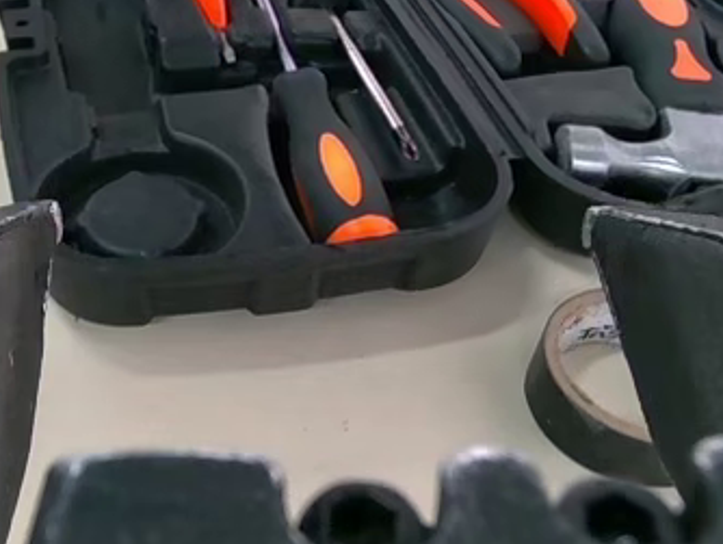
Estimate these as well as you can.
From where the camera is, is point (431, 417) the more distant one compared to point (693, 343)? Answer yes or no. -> yes
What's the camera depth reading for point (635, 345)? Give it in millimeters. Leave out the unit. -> 97
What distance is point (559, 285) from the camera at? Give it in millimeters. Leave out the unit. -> 265
